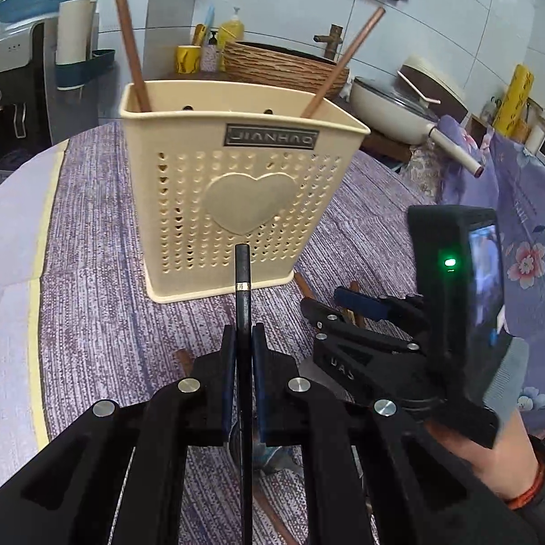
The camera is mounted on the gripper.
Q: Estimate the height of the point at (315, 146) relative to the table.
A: 5.4 inches
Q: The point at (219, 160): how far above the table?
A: 5.0 inches
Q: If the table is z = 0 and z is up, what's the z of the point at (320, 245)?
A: 0.0 inches
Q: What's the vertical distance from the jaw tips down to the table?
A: 2.9 inches
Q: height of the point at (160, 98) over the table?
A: 5.5 inches
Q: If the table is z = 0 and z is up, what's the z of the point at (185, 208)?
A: 3.8 inches
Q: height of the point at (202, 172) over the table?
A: 4.7 inches
